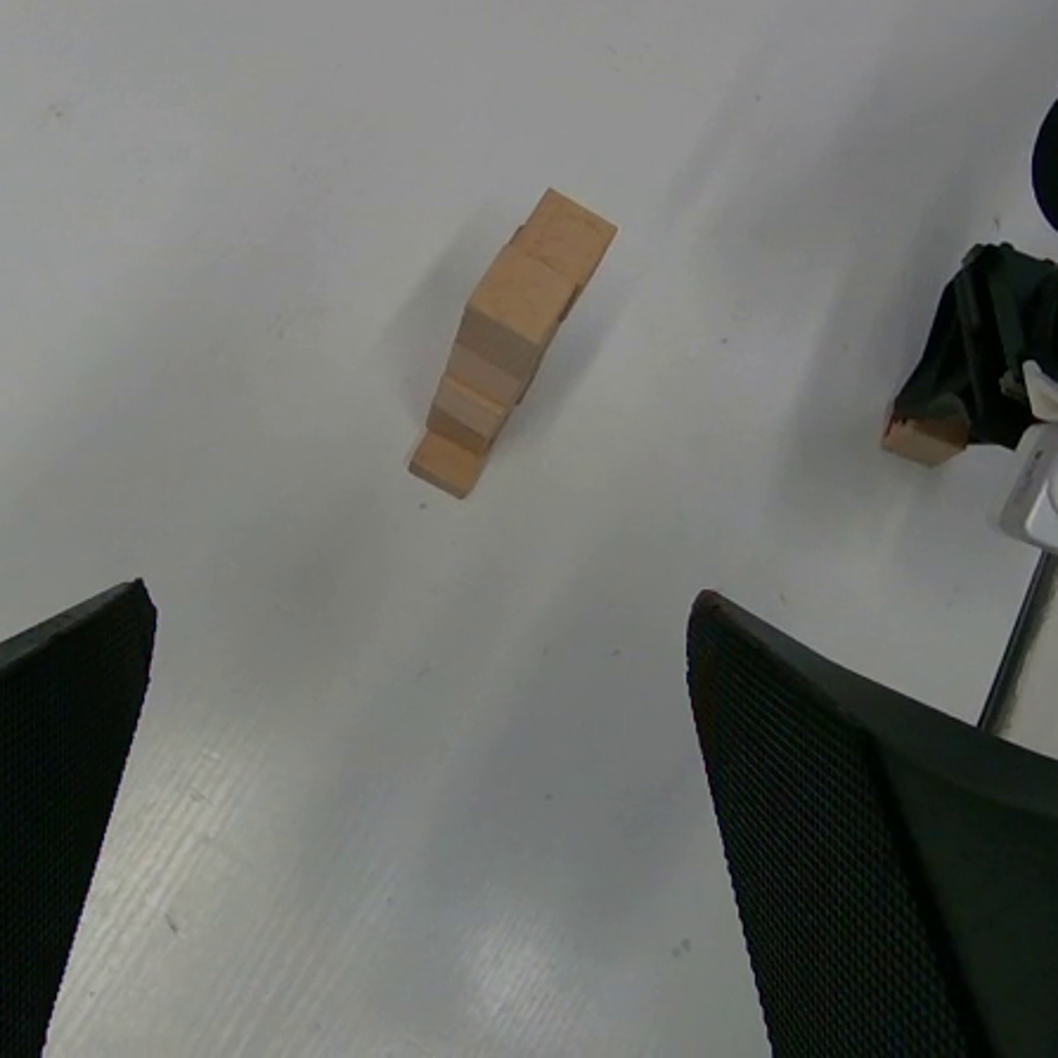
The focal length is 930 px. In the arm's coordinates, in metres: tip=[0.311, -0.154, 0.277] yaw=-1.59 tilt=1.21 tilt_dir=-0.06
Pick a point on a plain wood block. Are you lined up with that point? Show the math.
Plain wood block: at (562, 230)
Spot straight below the gripper: (375, 734)
Offset right in the picture ≈ 0.059 m
Offset up in the picture ≈ 0.168 m
Picture right, in the arm's axes = (cos(yaw), sin(yaw)) = (cos(-1.59), sin(-1.59)) = (-0.019, -1.000)
Picture up, in the arm's axes = (-sin(yaw), cos(yaw)) = (1.000, -0.019)
Move = offset right × picture right + offset up × picture up = 0.059 × (-0.019, -1.000) + 0.168 × (1.000, -0.019) = (0.167, -0.062) m
Target = tip + move = (0.311, -0.154) + (0.167, -0.062) = (0.478, -0.216) m
Length of the move = √(0.167² + (-0.062)²) = 0.178 m
Lined up (within 0.02 m)? 0.178 ≥ 0.02, so no
